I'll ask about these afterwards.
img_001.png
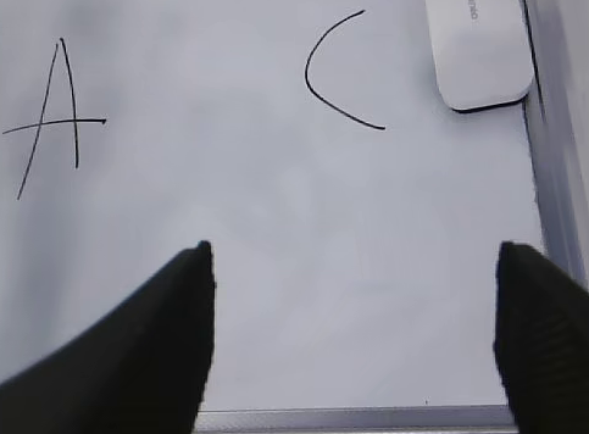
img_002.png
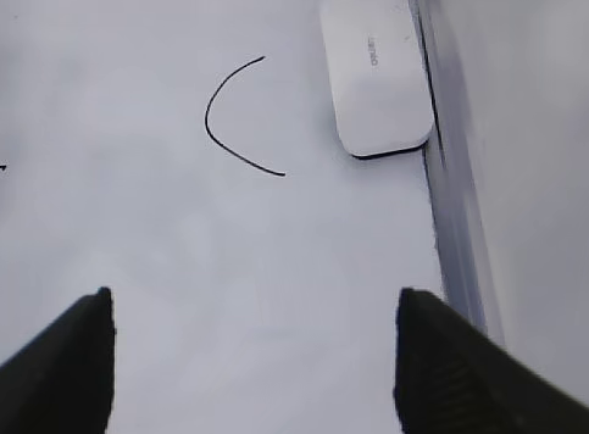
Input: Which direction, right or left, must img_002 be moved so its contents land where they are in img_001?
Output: right
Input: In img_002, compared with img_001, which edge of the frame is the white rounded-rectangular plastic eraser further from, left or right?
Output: right
